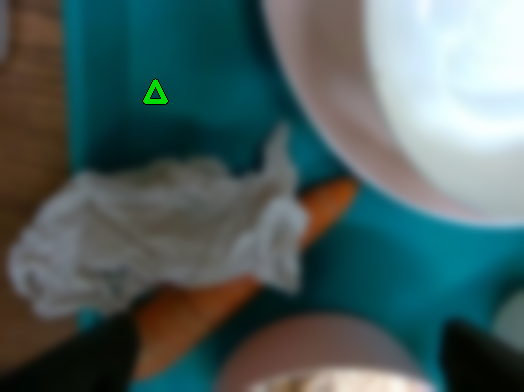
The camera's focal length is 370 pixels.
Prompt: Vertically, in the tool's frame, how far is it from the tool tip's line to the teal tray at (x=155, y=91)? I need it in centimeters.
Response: 5.0 cm up

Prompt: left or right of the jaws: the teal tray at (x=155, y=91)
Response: left

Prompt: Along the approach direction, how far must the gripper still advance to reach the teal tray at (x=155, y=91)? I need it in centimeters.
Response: 6.7 cm

